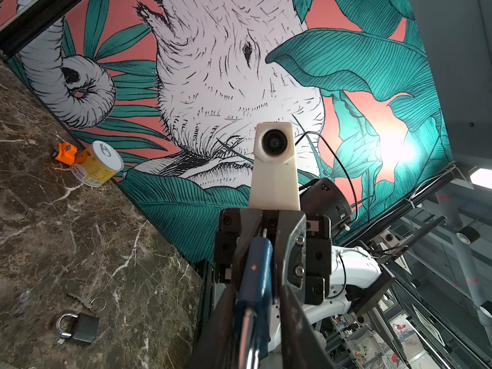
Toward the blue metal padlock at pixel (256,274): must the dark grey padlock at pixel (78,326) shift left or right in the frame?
right
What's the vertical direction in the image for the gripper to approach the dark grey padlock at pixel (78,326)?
down
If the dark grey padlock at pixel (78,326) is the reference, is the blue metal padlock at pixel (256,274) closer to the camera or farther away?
closer
